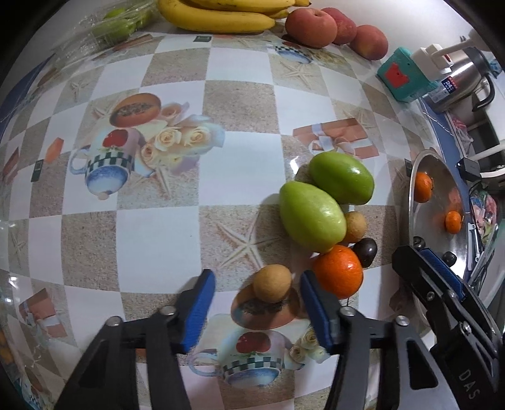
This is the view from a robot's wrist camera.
Question: Panning which way, left or right, would bring the small dark fruit at (365, 249) through the centre of the view before it exits? Return JSON.
Answer: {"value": "right"}

Question: If the arm swaps the places of the small tan fruit at (272, 279) and the small dark fruit at (365, 249), which way does the small dark fruit at (365, 249) travel in the image, left or right? Return JSON.
Answer: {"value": "left"}

